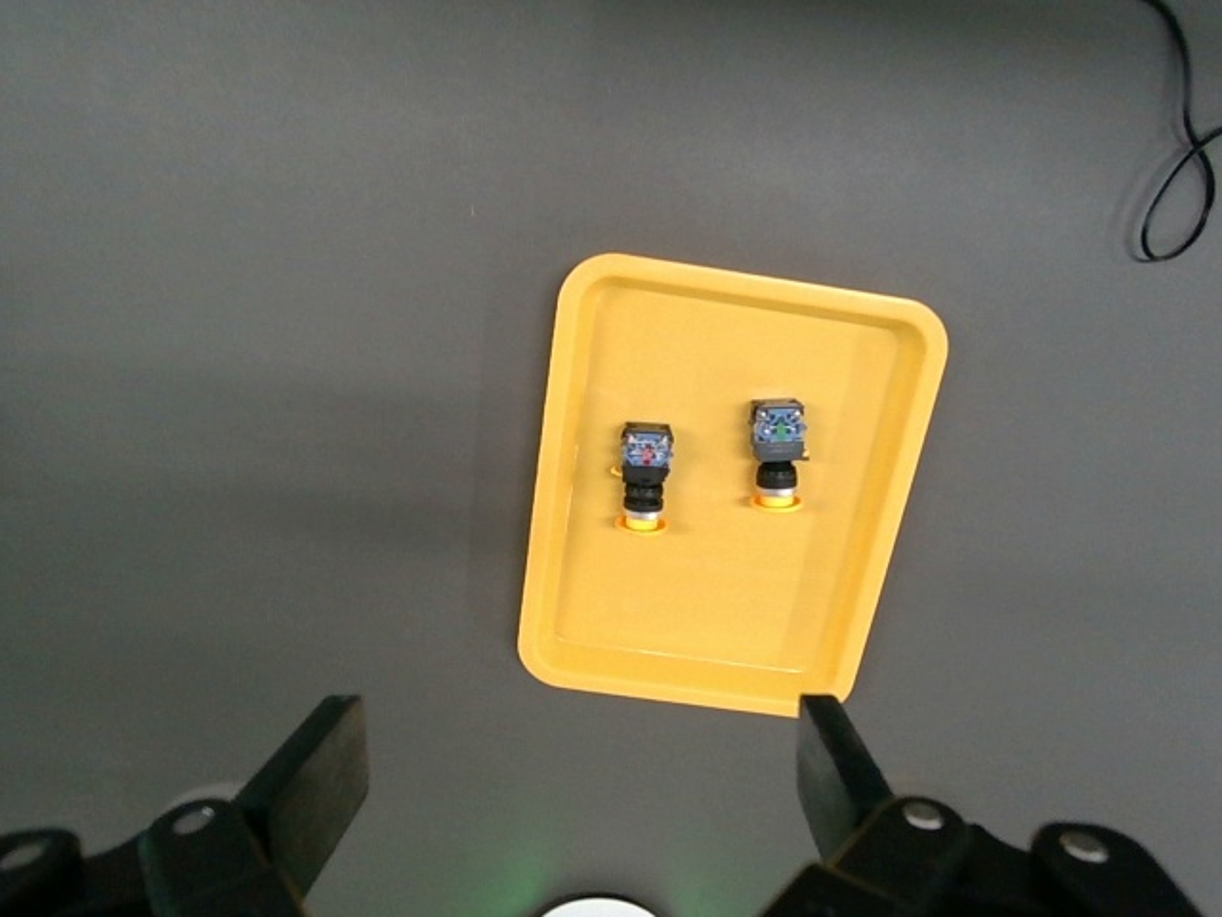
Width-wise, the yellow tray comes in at 26.5 centimetres.
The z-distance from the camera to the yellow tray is 58.9 centimetres.
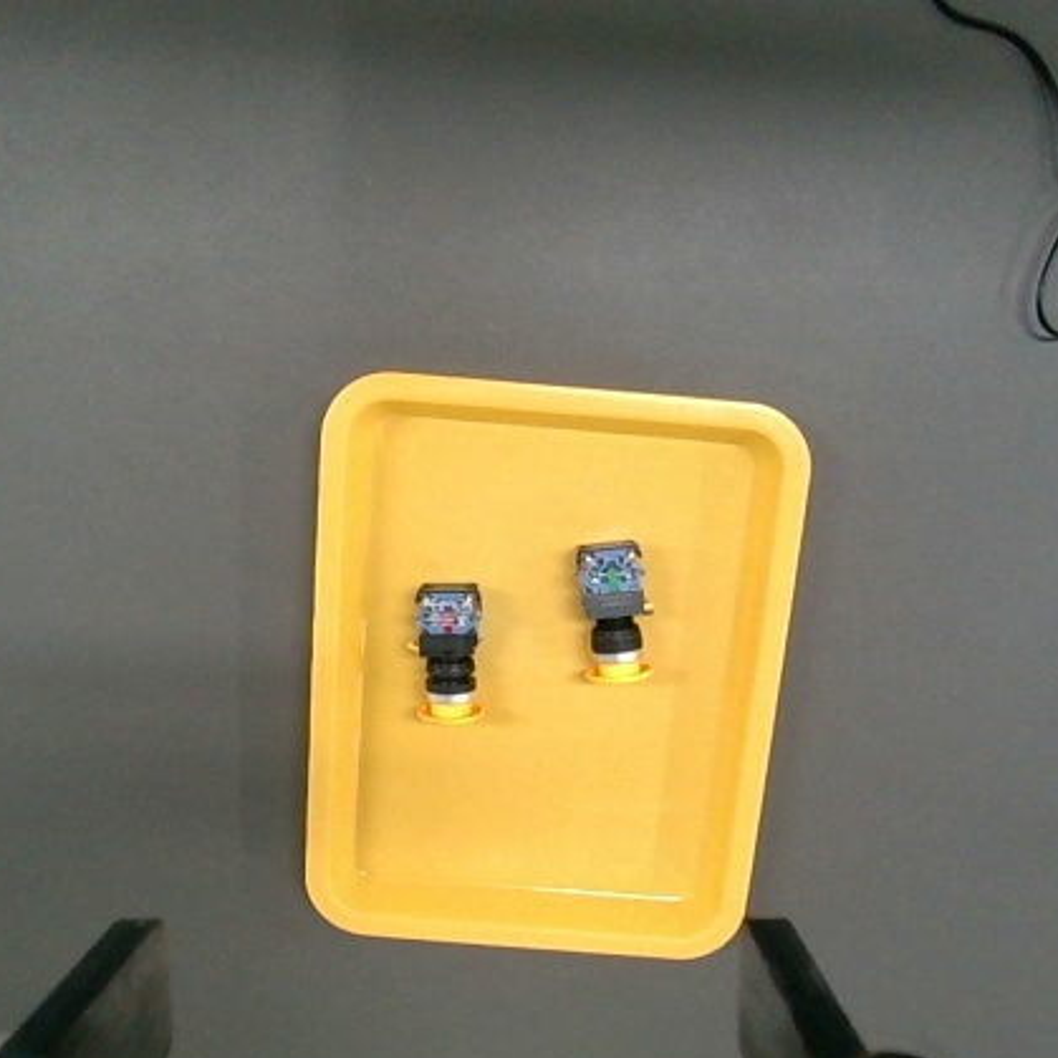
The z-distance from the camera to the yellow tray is 60.2 centimetres.
